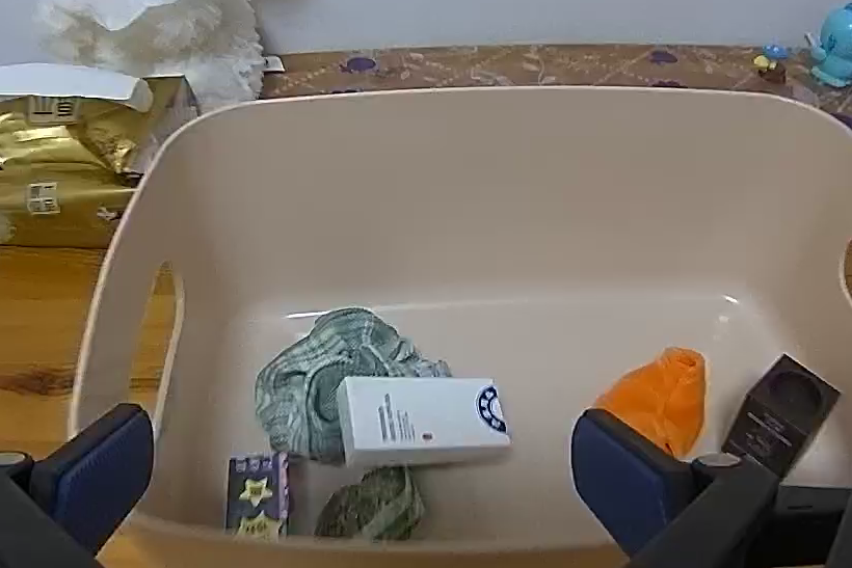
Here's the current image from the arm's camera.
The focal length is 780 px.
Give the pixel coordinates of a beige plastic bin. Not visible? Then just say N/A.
(468,168)
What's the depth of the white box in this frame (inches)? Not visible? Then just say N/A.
10.2
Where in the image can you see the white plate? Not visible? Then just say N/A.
N/A
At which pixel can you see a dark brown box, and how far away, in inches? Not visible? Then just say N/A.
(779,412), 10.2 inches
